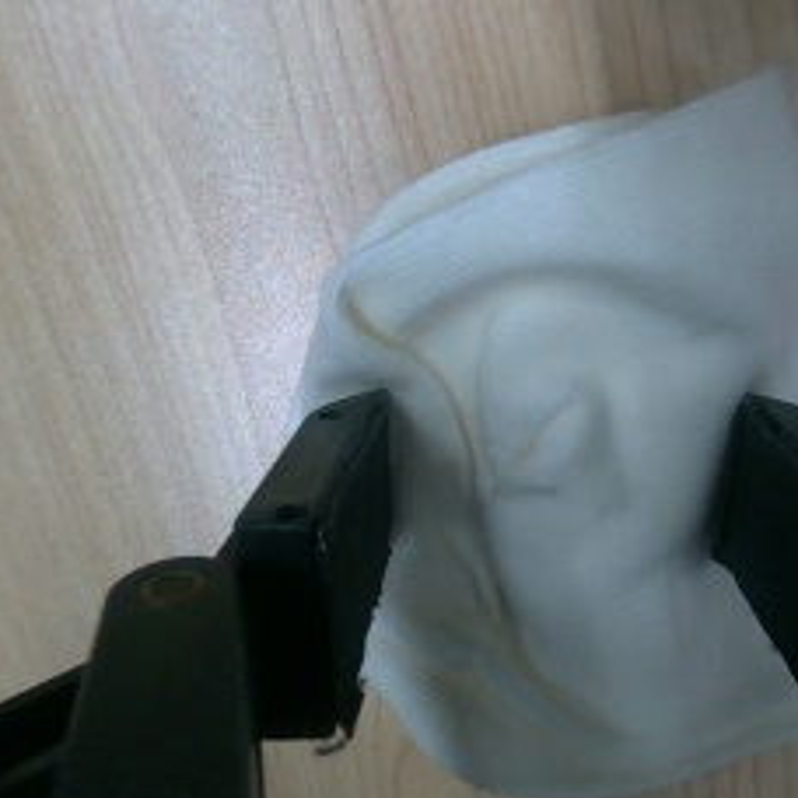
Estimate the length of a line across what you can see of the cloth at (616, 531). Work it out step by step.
Physical size ~ 9.1 cm
Edges: (520, 142), (678, 777)
Size in pixels = sqrt((678 - 520)**2 + (777 - 142)**2) = 654 px
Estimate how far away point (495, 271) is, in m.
0.09
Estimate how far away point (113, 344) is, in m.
0.12
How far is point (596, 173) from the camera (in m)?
0.09
